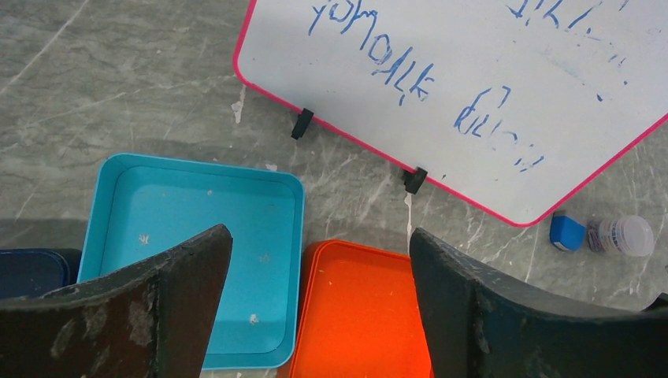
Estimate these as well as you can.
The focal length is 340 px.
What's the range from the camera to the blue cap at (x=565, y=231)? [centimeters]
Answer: About 49 cm.
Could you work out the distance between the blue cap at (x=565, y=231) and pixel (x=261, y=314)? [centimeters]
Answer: About 44 cm.
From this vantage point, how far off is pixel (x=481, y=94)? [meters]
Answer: About 0.35 m.
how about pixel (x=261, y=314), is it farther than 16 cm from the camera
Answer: Yes.
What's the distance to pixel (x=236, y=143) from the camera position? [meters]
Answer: About 0.38 m.
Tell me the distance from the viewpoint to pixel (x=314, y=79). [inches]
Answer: About 14 in.
